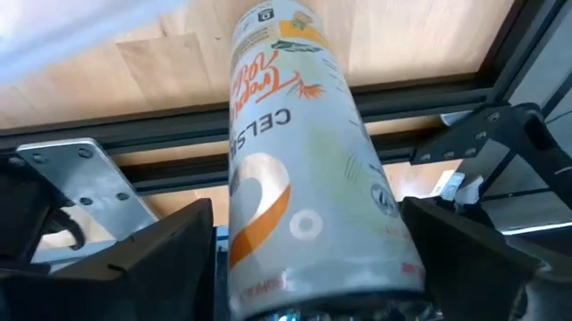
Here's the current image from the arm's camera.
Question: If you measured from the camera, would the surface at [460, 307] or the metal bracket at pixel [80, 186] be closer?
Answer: surface at [460, 307]

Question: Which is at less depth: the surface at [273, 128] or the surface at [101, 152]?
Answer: surface at [273, 128]

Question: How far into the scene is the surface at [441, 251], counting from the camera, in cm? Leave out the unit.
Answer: 8.9

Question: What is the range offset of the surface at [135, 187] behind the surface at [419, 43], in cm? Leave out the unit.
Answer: 4.3

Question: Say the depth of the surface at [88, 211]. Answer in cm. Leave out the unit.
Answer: 23.9

